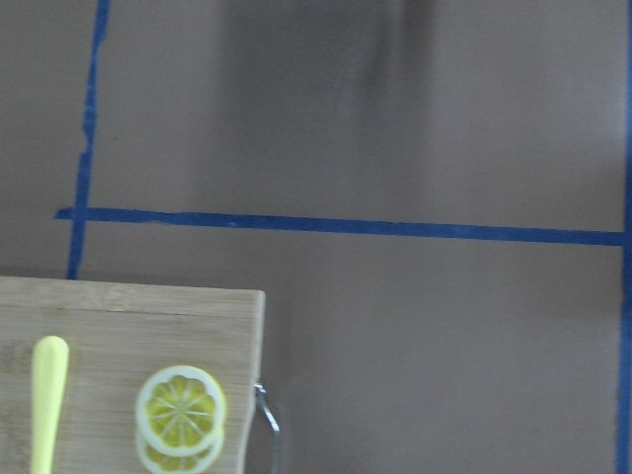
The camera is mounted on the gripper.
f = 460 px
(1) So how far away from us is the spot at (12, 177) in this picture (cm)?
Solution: 33.2cm.
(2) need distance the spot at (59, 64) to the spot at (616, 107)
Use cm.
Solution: 40.8cm.
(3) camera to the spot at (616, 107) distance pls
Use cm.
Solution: 32.9cm.
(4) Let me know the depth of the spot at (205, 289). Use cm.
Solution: 30.9cm.
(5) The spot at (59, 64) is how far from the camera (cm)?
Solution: 33.6cm.
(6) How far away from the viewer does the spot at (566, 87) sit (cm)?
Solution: 33.0cm.
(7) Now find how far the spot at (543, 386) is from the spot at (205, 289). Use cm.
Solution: 24.3cm.
